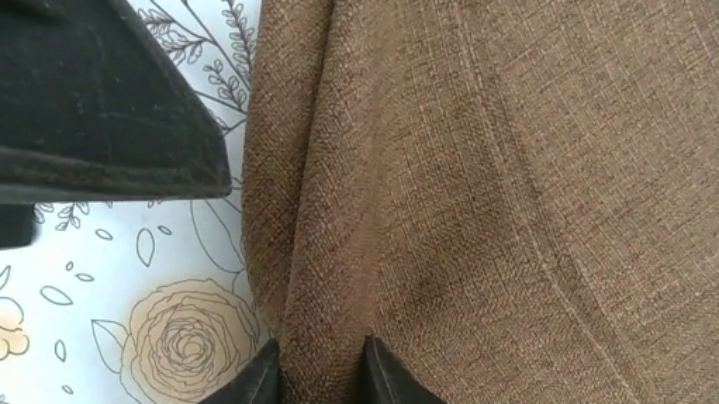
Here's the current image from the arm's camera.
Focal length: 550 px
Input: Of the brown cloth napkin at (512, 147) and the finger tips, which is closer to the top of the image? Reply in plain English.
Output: The brown cloth napkin at (512, 147) is nearer the top of the image than the finger tips.
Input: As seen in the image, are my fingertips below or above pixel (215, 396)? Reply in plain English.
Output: The fingertips appear above pixel (215, 396) in the image.
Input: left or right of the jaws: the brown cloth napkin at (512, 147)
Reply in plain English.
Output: Right.
